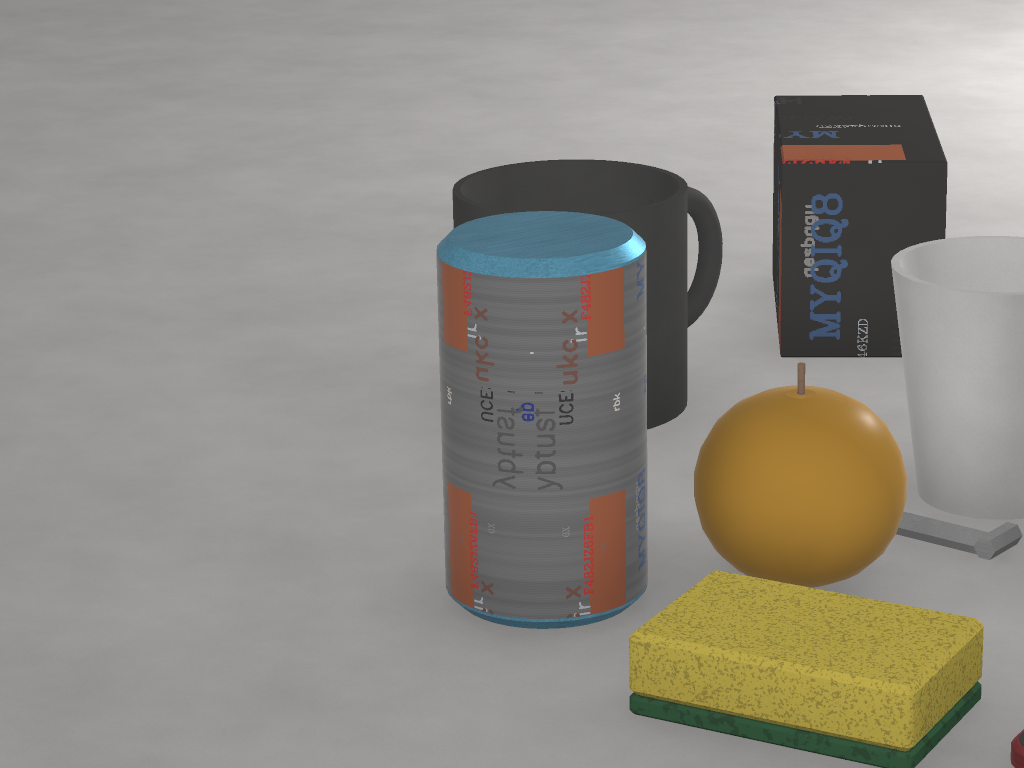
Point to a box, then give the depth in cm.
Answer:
[849, 216], 113.9 cm

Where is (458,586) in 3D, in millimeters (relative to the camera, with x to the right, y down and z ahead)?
(-17, 65, 901)

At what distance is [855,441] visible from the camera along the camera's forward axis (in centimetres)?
89.4

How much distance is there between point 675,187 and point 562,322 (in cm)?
24.7

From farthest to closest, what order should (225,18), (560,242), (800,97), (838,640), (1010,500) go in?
(225,18) → (800,97) → (1010,500) → (560,242) → (838,640)

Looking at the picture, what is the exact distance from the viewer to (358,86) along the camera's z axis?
5.551ft

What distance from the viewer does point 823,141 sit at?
1.166 meters

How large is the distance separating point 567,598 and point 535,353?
0.268 feet

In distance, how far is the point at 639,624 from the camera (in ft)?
2.935

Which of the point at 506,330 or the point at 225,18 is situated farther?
the point at 225,18

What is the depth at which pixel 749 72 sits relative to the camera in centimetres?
170.9

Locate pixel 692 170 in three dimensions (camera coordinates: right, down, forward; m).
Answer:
(0.095, -0.112, 1.473)

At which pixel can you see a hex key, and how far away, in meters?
(960, 535), 0.948 meters

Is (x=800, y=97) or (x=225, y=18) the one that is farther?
(x=225, y=18)

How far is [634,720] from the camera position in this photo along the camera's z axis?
0.826 metres

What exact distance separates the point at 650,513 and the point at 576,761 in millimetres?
201

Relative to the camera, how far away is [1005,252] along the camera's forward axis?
3.314 feet

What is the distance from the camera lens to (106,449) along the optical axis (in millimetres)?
1066

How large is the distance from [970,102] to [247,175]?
0.429 meters
